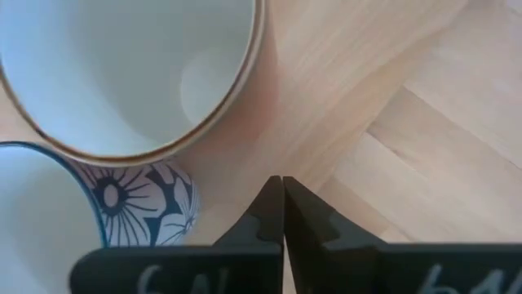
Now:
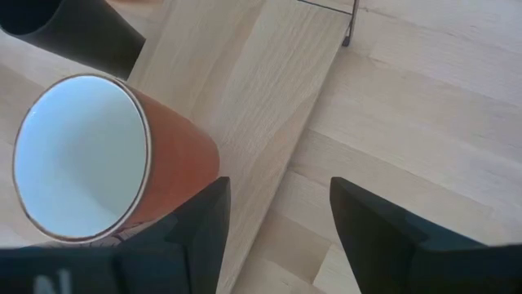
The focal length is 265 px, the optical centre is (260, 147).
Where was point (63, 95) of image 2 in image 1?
out of view
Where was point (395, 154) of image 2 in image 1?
[498, 137]
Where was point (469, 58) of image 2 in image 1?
out of view
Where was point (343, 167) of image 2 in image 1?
[428, 139]
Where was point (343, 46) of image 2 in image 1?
out of view
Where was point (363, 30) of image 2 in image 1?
out of view
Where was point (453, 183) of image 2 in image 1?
out of view
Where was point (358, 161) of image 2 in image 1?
[449, 135]
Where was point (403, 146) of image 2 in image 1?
[512, 129]
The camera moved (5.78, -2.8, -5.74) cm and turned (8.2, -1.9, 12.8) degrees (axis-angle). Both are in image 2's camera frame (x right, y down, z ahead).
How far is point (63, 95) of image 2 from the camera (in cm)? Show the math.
Same point in image 1: out of view, so can't triangulate
Depth ~ 16.1 cm
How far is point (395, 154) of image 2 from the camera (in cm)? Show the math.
Same point in image 1: (498, 137)
Lens distortion: small
Without the rotation = (498, 137) rotated by (-8.2, 1.9, -12.8) degrees = (508, 120)
Disparity in x = 508 - 395 = 113 px
Pixels from centre = 508 - 260 = 248 px
Depth = (focal length * move right - pixels from centre * move ahead) / disparity = (265 * 5.78 - 248 * (-5.74)) / 113 = (1531.7 - (-1423.52)) / 113 = 2955.22 / 113 = 26.2 cm
